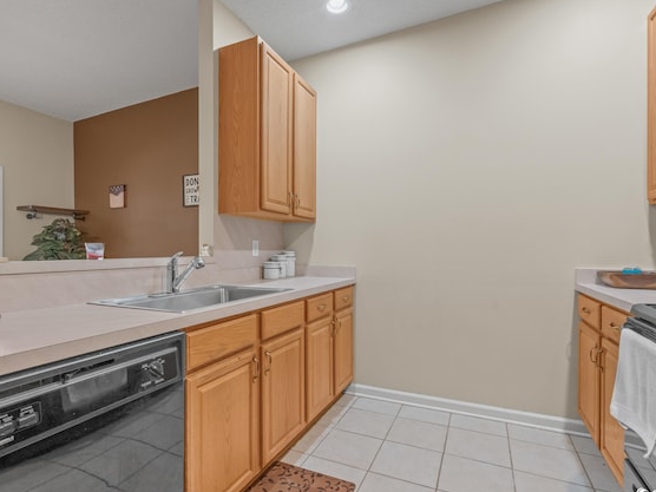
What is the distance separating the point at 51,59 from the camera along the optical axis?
3088 millimetres

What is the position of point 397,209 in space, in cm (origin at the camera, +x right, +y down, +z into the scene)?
(49, -26, 266)

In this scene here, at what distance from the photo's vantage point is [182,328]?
1.20m

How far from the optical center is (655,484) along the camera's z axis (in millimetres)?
1152

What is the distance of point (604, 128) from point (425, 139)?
1.00 metres

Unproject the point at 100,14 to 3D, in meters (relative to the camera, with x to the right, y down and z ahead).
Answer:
(-1.59, -1.62, 2.47)

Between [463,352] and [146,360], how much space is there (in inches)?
81.6

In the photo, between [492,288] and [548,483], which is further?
[492,288]

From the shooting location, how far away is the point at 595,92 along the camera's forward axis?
2216 mm

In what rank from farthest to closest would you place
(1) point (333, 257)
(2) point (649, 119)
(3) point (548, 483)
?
(1) point (333, 257)
(2) point (649, 119)
(3) point (548, 483)

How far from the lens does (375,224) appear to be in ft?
8.94

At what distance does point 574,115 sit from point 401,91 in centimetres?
107

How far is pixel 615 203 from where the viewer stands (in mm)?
2185

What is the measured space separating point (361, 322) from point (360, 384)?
0.46 m

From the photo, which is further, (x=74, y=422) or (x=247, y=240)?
(x=247, y=240)

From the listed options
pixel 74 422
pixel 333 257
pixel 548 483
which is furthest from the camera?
pixel 333 257

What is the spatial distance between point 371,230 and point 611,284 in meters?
1.43

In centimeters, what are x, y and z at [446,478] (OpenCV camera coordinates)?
(57, 112, 178)

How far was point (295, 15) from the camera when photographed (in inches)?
94.6

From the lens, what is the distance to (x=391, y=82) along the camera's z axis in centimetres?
268

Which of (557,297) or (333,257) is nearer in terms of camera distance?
(557,297)

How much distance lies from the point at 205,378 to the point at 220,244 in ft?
3.76

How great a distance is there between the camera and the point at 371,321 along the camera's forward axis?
9.00 ft
